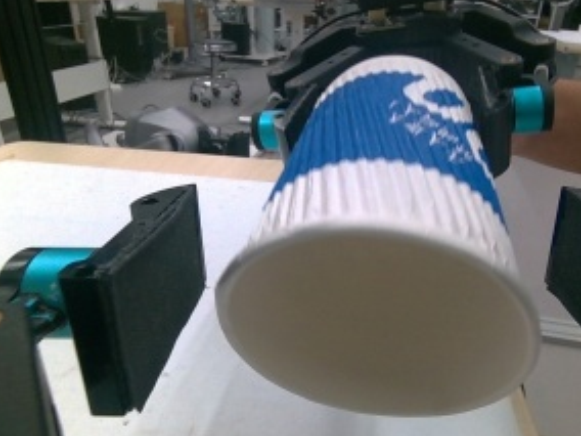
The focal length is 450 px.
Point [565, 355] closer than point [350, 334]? No.
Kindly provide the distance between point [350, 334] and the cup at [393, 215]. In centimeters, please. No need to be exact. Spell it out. Three centimetres.
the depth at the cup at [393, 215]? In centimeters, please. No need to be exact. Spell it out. Eight centimetres.
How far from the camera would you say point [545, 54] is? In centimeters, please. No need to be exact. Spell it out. Sixteen centimetres.
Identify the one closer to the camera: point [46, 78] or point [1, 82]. Point [46, 78].
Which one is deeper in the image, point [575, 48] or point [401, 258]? Point [575, 48].
